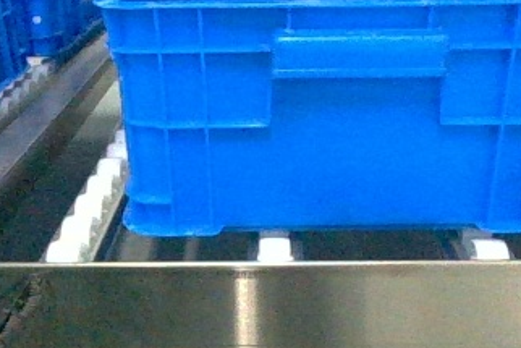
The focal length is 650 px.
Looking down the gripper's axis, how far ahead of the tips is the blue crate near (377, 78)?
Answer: 29.6cm.
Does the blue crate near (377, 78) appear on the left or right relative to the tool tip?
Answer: Right.
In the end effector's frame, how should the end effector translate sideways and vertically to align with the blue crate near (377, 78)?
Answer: 6.4cm to the right; 8.4cm down.
